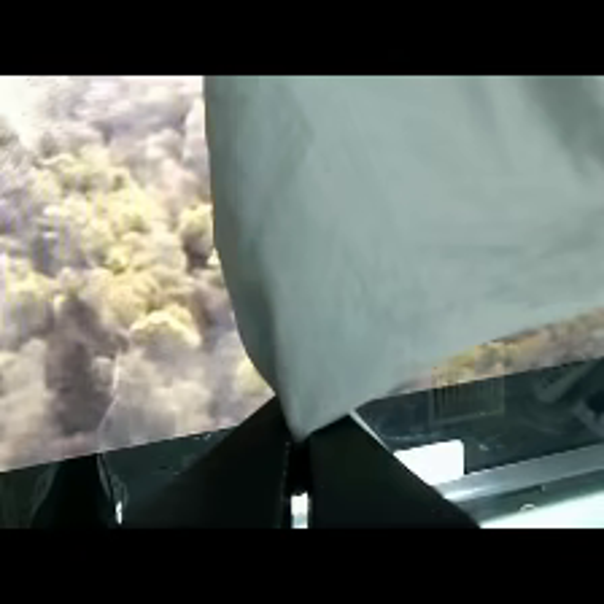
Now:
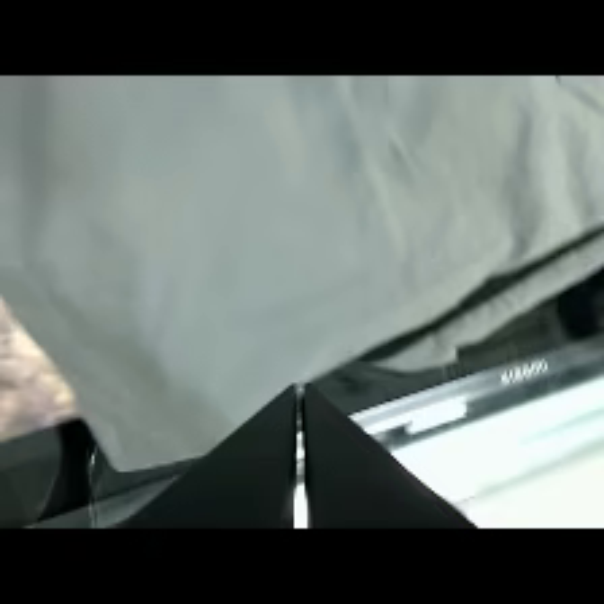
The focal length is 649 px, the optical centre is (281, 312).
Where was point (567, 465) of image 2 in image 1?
out of view
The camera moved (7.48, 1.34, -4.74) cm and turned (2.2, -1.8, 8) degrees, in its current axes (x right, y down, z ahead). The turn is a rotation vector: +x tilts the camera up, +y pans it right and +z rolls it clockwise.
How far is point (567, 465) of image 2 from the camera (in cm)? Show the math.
Match in image 1: out of view, so can't triangulate
Depth by eye ~ 34.9 cm
